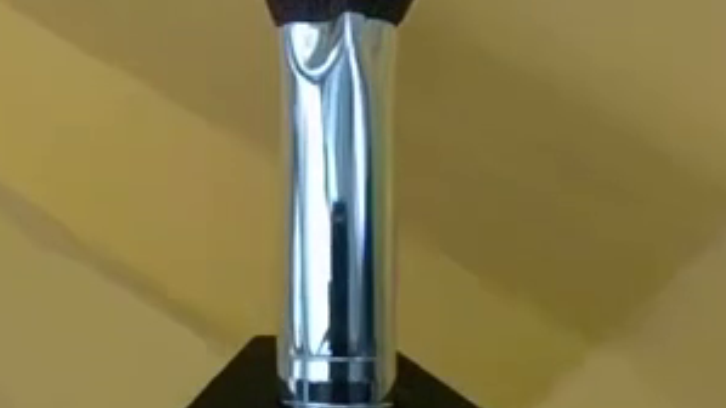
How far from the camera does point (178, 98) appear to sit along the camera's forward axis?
0.491ft

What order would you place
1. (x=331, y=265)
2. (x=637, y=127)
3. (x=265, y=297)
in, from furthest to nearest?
1. (x=265, y=297)
2. (x=637, y=127)
3. (x=331, y=265)

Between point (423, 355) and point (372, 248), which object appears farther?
point (423, 355)

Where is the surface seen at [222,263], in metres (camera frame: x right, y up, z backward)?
(-0.029, -0.012, -0.160)

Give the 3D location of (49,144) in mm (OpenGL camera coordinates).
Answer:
(-65, 12, -157)

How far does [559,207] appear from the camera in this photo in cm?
14.4

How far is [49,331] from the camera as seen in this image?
17.4cm

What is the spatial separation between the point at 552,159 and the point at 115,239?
8.8 centimetres

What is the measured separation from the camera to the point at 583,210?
0.473ft

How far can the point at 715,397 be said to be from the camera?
0.499ft

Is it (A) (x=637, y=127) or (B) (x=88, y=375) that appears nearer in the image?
(A) (x=637, y=127)

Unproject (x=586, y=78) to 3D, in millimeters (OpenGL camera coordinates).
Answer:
(36, 20, -137)

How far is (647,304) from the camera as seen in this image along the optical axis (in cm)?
14.8

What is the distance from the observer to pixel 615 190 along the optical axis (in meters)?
0.142

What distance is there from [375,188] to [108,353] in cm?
11.1

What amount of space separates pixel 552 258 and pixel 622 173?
19 millimetres

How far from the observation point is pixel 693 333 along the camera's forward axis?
0.489 ft

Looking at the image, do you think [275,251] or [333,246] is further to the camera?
[275,251]

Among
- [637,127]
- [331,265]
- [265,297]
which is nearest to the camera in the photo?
[331,265]

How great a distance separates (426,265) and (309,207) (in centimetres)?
7.1

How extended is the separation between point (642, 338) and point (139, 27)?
10.9cm

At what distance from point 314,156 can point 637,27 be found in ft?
0.238

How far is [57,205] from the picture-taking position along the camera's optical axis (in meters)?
0.162
